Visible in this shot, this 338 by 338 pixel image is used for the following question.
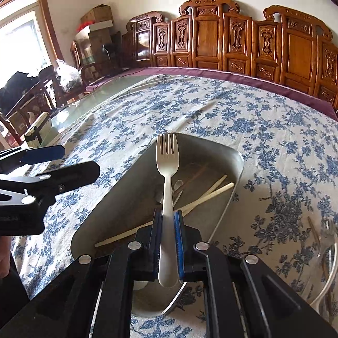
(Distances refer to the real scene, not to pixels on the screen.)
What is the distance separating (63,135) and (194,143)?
0.423 m

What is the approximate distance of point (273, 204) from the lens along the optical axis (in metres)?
0.183

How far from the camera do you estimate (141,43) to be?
1.279m

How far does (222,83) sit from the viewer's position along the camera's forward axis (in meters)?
0.492

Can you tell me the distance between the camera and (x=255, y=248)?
0.151 m

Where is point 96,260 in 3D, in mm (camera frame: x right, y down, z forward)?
(-38, 47, 67)

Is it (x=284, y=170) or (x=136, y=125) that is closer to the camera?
(x=284, y=170)

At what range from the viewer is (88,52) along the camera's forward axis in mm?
1278

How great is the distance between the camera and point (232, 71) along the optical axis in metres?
0.970

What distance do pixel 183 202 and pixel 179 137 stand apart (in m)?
0.091

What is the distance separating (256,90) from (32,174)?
736 mm

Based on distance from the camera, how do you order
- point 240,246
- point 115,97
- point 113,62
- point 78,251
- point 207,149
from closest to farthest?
point 78,251 → point 240,246 → point 207,149 → point 115,97 → point 113,62

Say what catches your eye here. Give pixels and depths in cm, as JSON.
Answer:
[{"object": "tray", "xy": [106, 200], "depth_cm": 17.1}]

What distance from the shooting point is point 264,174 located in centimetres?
21.8

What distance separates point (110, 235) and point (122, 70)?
5.871ft

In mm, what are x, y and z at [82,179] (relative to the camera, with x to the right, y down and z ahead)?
(-66, 7, 109)

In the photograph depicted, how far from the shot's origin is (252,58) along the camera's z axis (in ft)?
2.646

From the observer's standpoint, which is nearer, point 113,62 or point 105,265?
point 105,265
